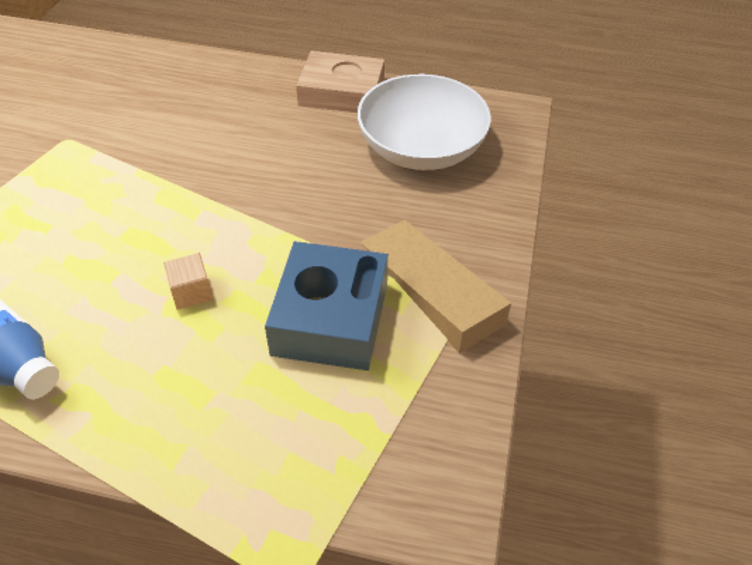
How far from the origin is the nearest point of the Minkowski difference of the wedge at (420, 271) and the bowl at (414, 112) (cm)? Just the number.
5.7

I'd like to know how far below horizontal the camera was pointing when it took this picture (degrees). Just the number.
51

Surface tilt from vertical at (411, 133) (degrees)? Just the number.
89

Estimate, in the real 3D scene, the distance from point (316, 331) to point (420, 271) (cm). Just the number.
13.0

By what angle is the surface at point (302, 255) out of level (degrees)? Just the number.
0

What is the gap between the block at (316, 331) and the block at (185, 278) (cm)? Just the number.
6.6

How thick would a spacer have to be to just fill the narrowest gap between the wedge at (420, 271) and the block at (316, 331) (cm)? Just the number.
0.8

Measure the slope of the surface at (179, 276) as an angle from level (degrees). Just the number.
2

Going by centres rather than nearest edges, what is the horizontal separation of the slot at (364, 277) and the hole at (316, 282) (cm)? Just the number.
4.2

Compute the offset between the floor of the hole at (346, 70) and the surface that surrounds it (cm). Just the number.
0.4

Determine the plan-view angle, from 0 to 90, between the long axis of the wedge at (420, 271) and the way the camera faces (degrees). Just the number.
34

